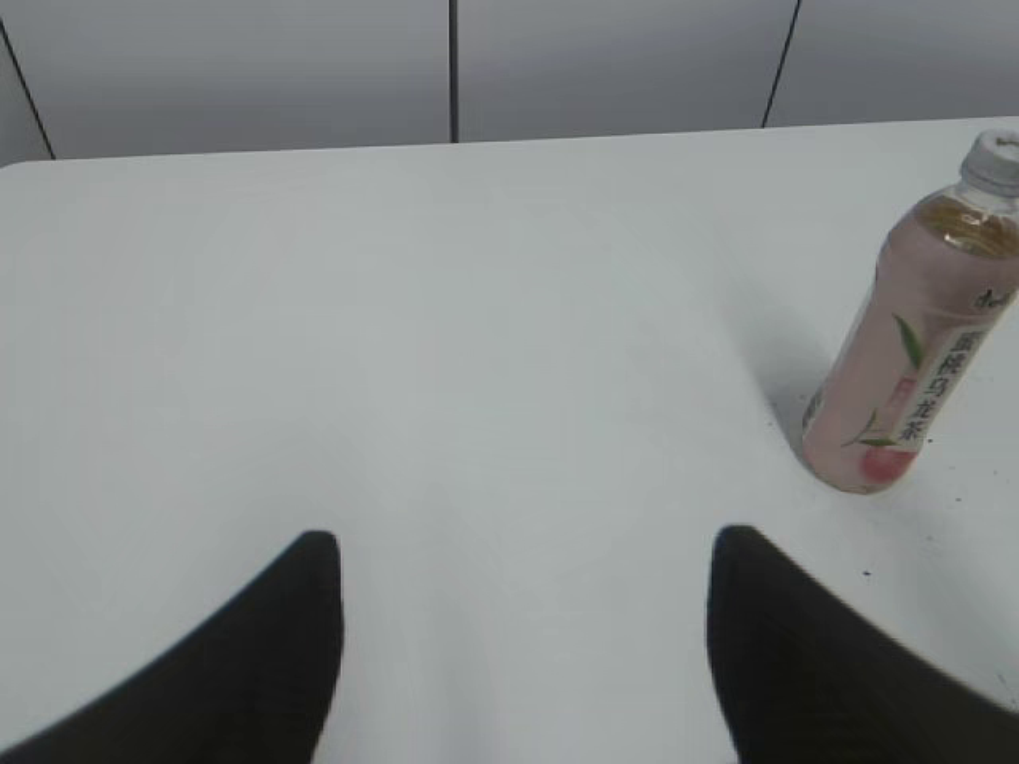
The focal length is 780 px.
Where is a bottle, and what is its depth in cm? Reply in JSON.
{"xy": [909, 371], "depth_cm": 39.8}
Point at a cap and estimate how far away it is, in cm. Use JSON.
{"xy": [994, 161], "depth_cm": 34.1}
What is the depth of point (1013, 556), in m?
0.43
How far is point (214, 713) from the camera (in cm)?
7.4
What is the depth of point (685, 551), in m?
0.43
